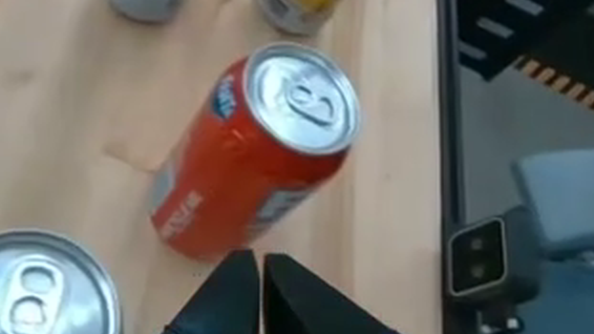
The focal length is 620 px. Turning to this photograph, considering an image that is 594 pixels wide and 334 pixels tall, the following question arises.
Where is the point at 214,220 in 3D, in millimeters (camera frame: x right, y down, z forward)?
(-39, 25, 289)

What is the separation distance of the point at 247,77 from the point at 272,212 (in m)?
0.06

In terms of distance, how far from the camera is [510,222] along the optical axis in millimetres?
388

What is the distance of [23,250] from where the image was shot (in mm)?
176

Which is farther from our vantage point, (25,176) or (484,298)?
(484,298)

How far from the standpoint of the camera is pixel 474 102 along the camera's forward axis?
201.3 cm

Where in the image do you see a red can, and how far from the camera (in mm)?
[254,155], 248 mm

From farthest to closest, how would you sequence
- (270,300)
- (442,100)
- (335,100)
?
(442,100) > (335,100) > (270,300)

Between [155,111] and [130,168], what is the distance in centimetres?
4.4

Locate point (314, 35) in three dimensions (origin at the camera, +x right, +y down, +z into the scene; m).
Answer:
(0.011, -0.097, 0.463)

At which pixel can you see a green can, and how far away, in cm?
[16, 321], 16.5 cm

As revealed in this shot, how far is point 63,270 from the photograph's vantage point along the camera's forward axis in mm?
179

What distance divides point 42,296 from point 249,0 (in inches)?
12.67

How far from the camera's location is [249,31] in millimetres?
435

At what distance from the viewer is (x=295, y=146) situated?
9.66 inches

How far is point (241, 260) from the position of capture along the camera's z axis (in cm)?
10.1

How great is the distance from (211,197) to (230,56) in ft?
0.54

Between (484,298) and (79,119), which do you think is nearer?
(79,119)

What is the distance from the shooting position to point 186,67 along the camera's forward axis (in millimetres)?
393
